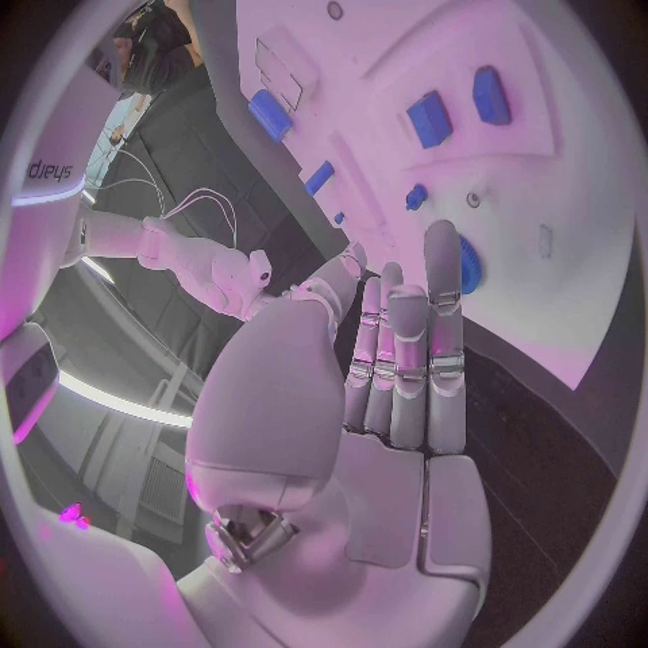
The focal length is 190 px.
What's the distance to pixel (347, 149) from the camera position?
Its depth is about 6.4 in.
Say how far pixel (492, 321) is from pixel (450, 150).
Roughly 5.4 in.
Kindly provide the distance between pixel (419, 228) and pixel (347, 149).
About 4.1 in, straight-line.
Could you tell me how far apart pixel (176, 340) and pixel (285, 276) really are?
Straight line: 35.7 in.
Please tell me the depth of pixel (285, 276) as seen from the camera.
40.7 in or so.
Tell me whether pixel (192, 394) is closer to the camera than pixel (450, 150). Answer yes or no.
no
